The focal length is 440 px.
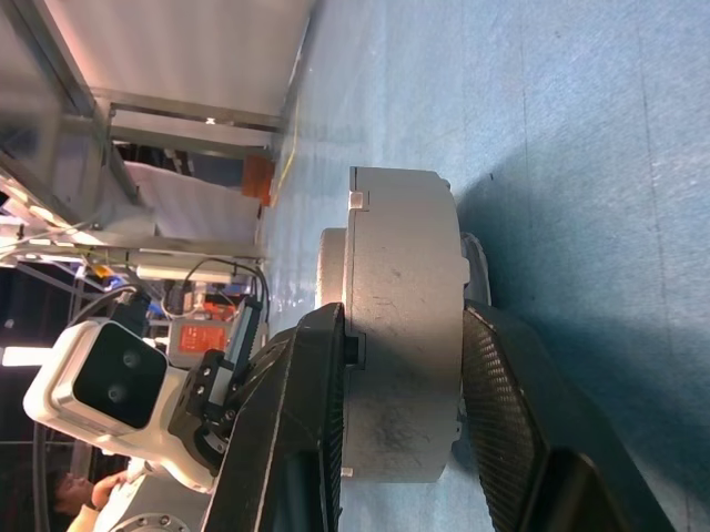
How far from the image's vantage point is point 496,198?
0.448ft

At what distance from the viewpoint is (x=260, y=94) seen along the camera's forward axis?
87.4cm

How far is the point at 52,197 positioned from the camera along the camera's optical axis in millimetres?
812

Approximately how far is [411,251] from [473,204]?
6.4cm

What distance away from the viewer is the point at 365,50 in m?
0.310

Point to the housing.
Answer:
[401,277]

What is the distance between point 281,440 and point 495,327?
4.2 cm

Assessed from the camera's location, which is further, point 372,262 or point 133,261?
point 133,261

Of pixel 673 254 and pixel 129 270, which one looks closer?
pixel 673 254

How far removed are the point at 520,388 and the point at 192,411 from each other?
0.173m

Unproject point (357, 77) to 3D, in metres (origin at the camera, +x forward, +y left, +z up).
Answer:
(0.328, -0.006, 0.143)

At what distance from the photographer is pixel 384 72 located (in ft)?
0.865

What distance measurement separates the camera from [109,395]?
0.205 m

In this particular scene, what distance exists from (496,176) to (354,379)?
8.3cm

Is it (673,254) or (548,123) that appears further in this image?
(548,123)

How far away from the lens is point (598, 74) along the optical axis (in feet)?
0.335

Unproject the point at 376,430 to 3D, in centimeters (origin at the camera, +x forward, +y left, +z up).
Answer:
(9.5, -0.6, -3.6)

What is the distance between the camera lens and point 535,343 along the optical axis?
7.4cm
